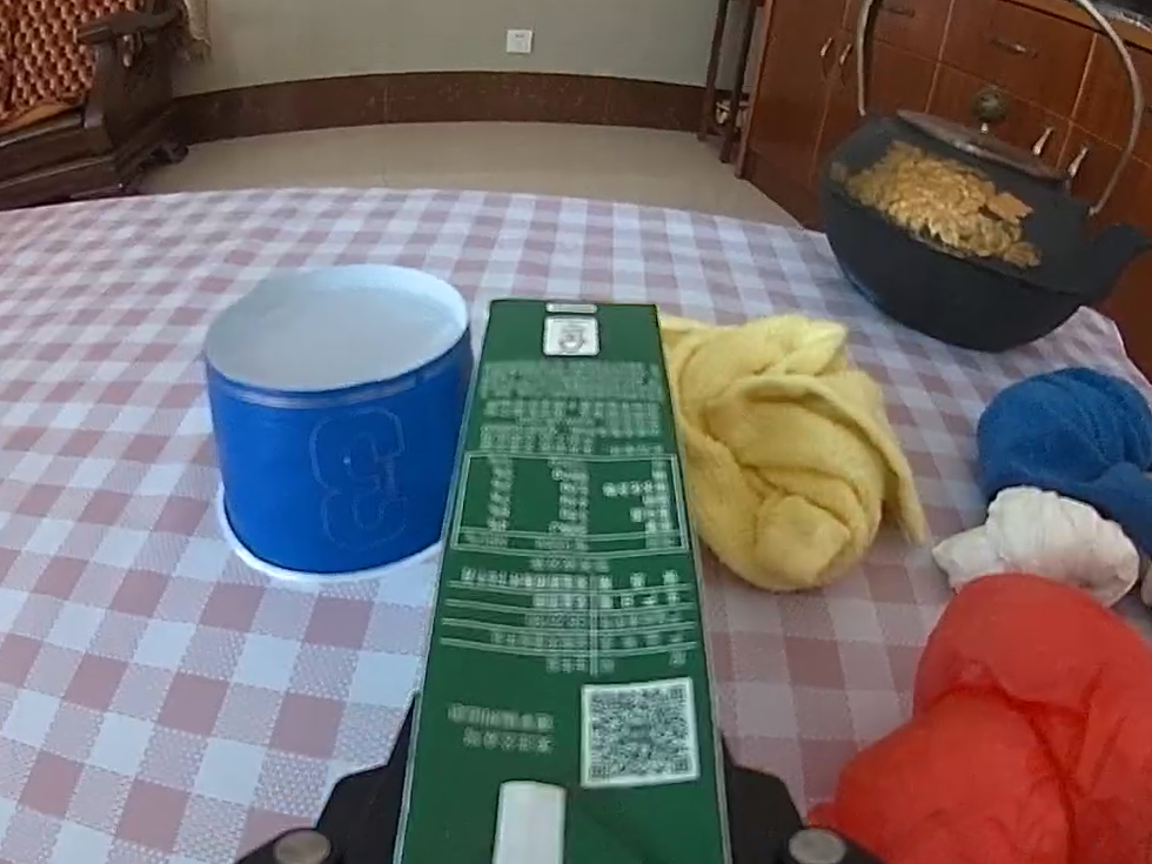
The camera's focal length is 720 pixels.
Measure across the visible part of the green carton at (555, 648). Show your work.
True span ≈ 3.6 cm
Edges: (428, 648), (704, 648)
Span in the image = 704 − 428 = 276 px
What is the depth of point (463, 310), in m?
0.175
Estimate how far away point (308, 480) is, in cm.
16.1
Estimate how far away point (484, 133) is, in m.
2.105
